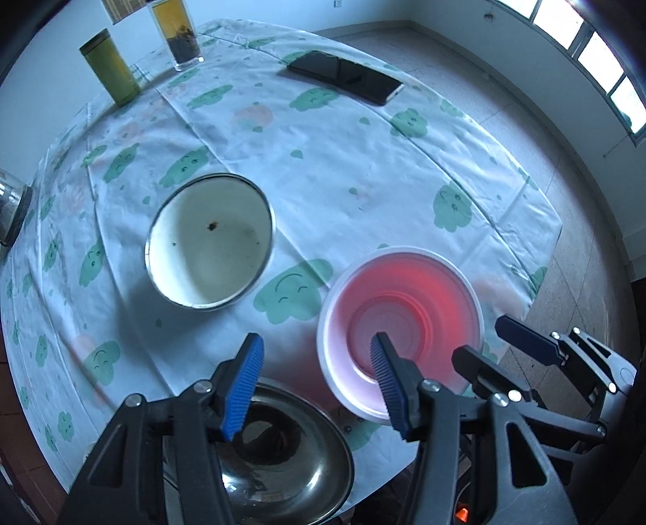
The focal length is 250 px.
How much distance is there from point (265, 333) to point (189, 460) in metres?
0.148

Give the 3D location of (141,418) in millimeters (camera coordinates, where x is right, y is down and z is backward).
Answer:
(-58, 47, -56)

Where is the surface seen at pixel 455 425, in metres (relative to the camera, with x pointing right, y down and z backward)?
(0.042, 0.045, -0.055)

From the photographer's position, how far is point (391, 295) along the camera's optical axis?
0.642 feet

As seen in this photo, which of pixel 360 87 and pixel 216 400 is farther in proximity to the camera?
pixel 360 87

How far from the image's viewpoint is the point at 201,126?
24.4 cm

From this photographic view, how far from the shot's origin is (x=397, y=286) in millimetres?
183

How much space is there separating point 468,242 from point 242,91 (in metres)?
0.341

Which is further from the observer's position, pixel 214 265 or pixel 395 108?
pixel 395 108

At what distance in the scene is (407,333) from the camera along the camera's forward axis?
0.191 meters

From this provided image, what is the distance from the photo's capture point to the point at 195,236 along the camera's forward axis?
0.207 meters

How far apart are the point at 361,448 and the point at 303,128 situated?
320mm

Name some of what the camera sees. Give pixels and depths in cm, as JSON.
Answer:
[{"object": "white enamel bowl", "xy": [209, 240], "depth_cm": 21.1}]

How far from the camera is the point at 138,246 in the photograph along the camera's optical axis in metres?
0.210

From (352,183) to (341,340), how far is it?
144 mm

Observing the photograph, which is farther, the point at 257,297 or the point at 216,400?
the point at 257,297

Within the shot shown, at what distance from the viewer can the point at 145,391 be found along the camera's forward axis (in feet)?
0.584

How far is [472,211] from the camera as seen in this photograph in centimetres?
21.7
